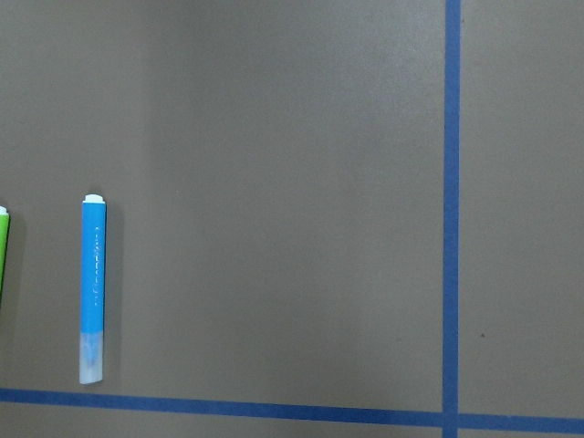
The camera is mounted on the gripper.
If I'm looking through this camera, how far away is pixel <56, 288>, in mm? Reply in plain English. The depth of pixel <56, 288> is 315 millimeters.
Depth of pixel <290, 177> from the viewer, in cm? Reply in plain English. Pixel <290, 177> appears at a camera distance of 30.0 centimeters.
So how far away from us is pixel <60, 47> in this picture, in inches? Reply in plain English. In camera coordinates, pixel <60, 47> has a depth of 12.7 inches.
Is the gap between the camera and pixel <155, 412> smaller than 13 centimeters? Nope.
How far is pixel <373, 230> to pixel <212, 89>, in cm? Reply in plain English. Pixel <212, 89> lies at a distance from pixel <373, 230> of about 15.5 centimeters.
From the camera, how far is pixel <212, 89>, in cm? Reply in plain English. Looking through the camera, pixel <212, 89> is about 30.8 centimeters away.
